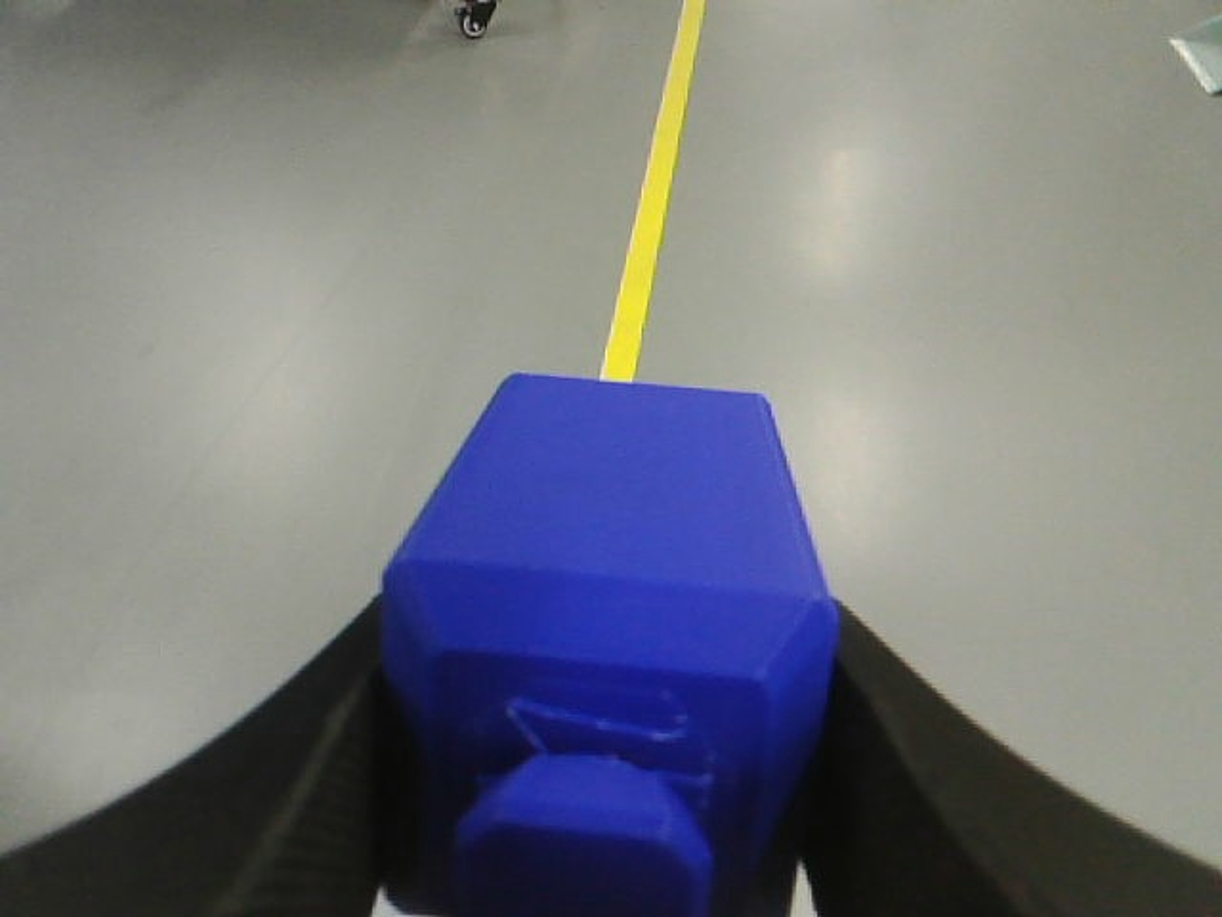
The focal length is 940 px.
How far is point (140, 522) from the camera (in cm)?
136.6
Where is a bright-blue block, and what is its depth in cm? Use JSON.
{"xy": [604, 591], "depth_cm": 10.2}
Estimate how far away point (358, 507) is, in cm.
137.1
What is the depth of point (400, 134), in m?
2.053
